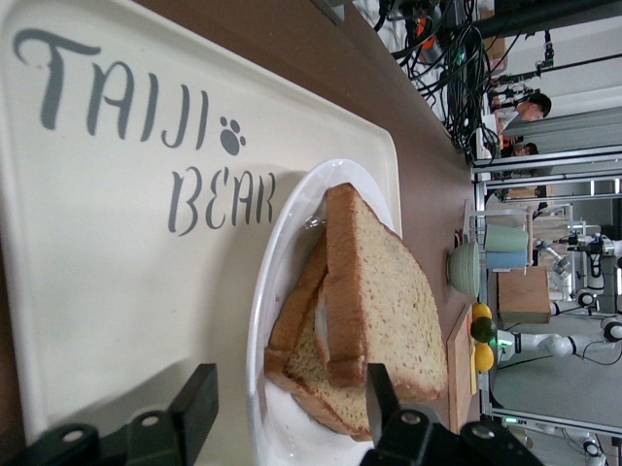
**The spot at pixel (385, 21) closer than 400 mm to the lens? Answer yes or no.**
No.

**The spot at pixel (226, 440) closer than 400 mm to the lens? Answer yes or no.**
Yes.

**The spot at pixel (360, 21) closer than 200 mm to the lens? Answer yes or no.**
No.

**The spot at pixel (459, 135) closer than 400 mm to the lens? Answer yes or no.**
No.

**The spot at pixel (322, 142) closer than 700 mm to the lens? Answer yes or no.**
Yes.

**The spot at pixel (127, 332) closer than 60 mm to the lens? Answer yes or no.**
No.

